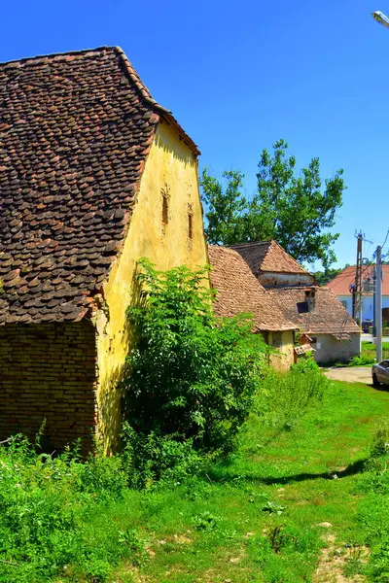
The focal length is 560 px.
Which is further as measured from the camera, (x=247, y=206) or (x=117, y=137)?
(x=247, y=206)

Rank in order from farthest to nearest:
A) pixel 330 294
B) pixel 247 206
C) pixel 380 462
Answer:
pixel 247 206 > pixel 330 294 > pixel 380 462

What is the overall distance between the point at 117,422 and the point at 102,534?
10.8ft

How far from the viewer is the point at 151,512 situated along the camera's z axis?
24.5 feet

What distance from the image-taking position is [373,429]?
1425cm

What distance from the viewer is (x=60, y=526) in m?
6.28

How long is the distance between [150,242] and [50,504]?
6.31m

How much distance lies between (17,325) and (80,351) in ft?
3.67

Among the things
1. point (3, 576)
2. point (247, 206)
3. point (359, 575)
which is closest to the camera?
point (3, 576)

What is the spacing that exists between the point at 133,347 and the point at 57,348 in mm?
1860

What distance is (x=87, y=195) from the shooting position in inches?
428

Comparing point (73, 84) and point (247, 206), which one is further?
point (247, 206)

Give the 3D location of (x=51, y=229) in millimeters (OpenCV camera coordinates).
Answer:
(-2712, -1167, 10555)

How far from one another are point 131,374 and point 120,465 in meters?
1.96

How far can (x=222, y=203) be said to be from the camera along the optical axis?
49.4 meters

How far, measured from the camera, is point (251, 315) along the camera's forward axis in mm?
12328

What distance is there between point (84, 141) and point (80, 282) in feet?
13.6

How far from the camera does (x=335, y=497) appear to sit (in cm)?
889

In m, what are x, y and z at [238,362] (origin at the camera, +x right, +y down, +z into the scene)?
(0.86, 1.38, 10.79)

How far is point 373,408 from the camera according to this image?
1798 cm

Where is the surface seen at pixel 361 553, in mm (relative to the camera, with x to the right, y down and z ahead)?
(2031, 3192, 6801)

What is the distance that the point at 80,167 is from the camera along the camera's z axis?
11.5m

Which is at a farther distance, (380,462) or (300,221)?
(300,221)
